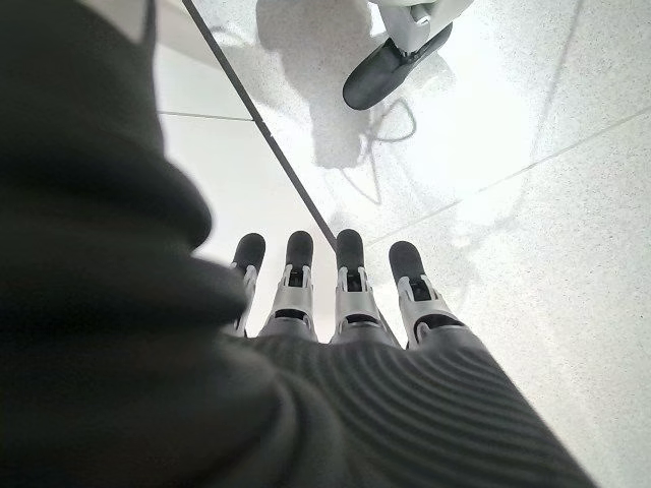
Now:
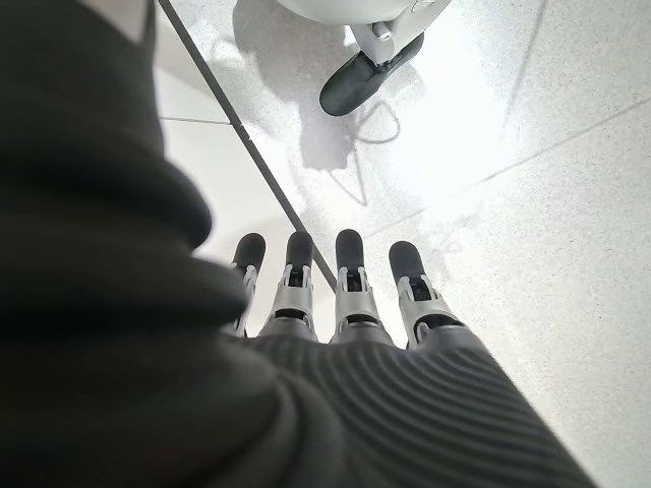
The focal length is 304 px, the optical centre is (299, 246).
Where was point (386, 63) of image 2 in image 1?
[413, 53]
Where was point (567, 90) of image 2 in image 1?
[605, 77]
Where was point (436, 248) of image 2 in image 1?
[465, 245]
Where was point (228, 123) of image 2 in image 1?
[251, 120]
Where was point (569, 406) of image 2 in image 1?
[605, 409]
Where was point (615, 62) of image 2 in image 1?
out of view
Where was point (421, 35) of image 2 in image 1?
[450, 22]
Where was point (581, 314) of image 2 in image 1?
[620, 314]
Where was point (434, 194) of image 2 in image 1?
[463, 189]
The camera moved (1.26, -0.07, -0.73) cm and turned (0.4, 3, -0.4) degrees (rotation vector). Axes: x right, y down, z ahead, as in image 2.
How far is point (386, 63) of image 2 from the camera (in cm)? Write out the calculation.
In image 1: (413, 53)
Lens distortion: small
Without the rotation = (413, 53) rotated by (-0.4, -3, 0.4) degrees = (396, 60)
Shift in x = 396 − 386 = 10 px
Pixels from centre = 396 − 299 = 97 px
Depth = (focal length × move right − pixels from centre × move ahead) / shift = (304 × 1.26 − 97 × (-0.73)) / 10 = (383.04 − (-70.81)) / 10 = 453.85 / 10 = 45.4 cm
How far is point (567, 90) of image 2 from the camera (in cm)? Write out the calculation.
In image 1: (605, 77)
Lens distortion: too large to triangulate
Depth ≈ 44.7 cm
